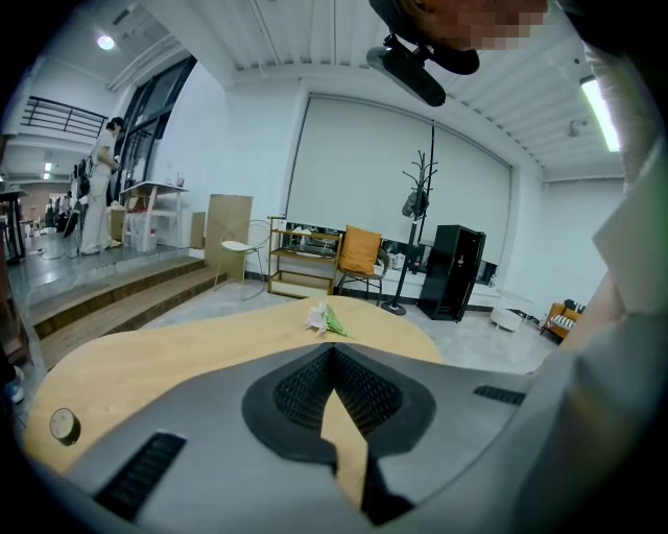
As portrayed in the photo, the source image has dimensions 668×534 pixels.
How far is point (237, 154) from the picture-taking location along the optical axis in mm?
1505

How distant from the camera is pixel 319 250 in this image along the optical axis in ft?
6.435

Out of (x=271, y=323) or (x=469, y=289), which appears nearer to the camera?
(x=271, y=323)

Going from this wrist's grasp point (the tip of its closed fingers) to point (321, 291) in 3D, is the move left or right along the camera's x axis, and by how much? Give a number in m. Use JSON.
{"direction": "left", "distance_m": 0.111}

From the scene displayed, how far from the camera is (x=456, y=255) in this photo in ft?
4.950

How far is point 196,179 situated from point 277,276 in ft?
5.669

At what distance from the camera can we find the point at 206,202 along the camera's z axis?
1.618m

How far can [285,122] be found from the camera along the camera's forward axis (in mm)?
1434

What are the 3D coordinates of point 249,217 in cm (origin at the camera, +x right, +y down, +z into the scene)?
(-95.6, -57.2, 167.1)

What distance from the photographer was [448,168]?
66.84 inches

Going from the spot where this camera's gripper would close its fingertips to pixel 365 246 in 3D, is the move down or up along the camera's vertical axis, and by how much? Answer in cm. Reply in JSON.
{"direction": "up", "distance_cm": 25.9}

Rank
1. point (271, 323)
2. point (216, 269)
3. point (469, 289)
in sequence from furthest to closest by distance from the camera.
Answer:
point (216, 269) > point (469, 289) > point (271, 323)

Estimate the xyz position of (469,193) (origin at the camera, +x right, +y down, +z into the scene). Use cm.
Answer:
(200.6, -107.5, 176.1)

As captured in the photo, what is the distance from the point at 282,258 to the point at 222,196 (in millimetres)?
1069

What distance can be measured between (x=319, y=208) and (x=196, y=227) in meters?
1.634

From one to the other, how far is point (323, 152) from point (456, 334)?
2555 mm

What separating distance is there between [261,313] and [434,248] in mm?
1915

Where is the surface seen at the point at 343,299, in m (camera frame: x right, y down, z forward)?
(0.050, 0.144, 0.669)

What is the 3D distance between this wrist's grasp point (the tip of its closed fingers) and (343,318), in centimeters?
42.2

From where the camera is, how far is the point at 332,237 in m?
1.434

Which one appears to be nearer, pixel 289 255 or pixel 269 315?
pixel 269 315

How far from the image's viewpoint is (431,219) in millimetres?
1857

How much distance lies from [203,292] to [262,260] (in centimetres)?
74.0

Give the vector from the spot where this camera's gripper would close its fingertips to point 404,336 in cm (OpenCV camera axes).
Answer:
(22.2, 17.0, 34.4)

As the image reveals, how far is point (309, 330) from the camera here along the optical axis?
0.422 meters

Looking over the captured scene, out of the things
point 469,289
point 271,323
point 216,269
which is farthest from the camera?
point 216,269
